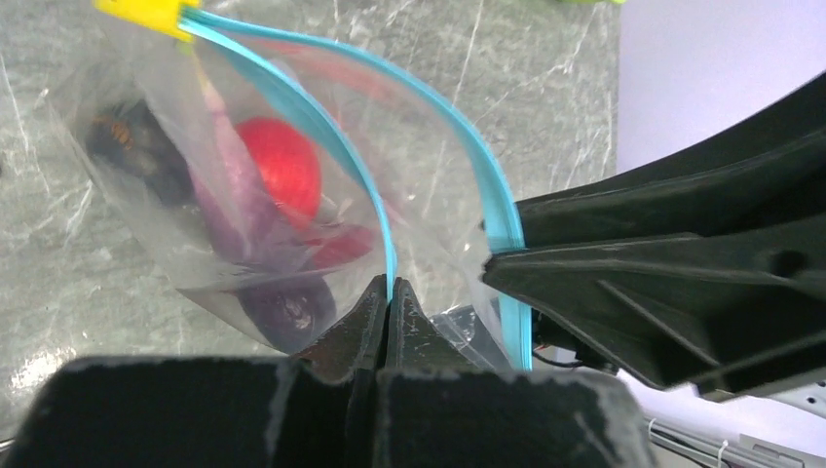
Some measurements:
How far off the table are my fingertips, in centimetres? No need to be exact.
~22cm
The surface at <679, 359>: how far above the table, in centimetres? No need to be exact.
~29cm
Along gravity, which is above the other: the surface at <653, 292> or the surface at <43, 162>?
the surface at <653, 292>
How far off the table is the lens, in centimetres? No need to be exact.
~33cm
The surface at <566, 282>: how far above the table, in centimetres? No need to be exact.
~26cm
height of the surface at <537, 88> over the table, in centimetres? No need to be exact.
~0cm
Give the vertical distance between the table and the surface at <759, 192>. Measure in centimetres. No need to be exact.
~30cm
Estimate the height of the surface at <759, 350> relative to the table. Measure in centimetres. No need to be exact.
~31cm
